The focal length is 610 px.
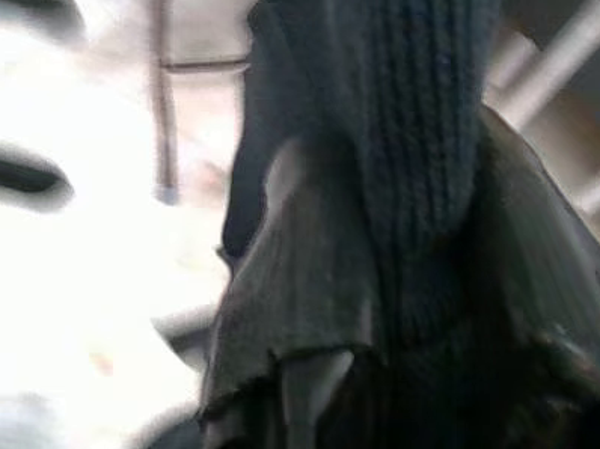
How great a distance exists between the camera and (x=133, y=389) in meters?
0.89

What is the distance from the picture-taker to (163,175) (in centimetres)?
106.4

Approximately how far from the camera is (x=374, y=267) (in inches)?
2.41

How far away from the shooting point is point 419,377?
0.07 metres

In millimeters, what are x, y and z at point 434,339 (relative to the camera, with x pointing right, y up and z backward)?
(14, -12, -65)

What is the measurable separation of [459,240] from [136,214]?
0.99 m

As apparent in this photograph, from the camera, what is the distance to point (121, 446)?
0.85 meters

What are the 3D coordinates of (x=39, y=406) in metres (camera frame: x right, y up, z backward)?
(-0.351, -0.245, -0.844)

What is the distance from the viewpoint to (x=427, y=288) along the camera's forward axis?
0.211 ft

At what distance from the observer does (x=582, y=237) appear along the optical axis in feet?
0.20

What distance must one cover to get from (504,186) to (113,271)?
950 millimetres

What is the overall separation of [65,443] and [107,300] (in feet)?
0.67

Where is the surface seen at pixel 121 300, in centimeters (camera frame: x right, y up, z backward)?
(-27.2, -11.5, -94.2)

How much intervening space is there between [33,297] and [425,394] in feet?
3.08

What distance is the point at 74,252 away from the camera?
954mm

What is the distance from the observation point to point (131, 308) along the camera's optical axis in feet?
3.09
